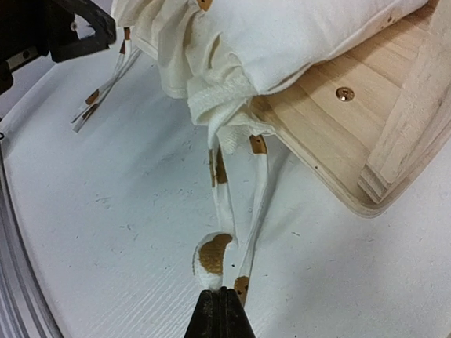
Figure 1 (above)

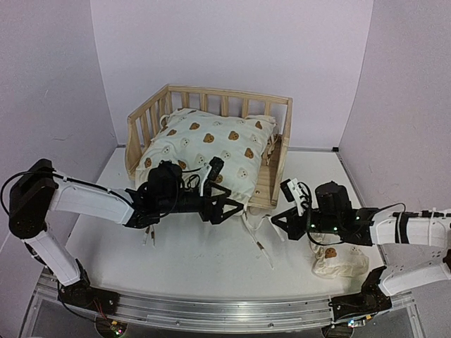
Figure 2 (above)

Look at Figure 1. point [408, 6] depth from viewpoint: 14.6 cm.
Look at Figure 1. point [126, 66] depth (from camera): 43.1 cm.
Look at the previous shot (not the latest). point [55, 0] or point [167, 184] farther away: Point [167, 184].
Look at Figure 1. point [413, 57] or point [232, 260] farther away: Point [232, 260].
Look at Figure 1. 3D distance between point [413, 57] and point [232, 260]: 22.6 cm.
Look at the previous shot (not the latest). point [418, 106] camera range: 7.2 cm.
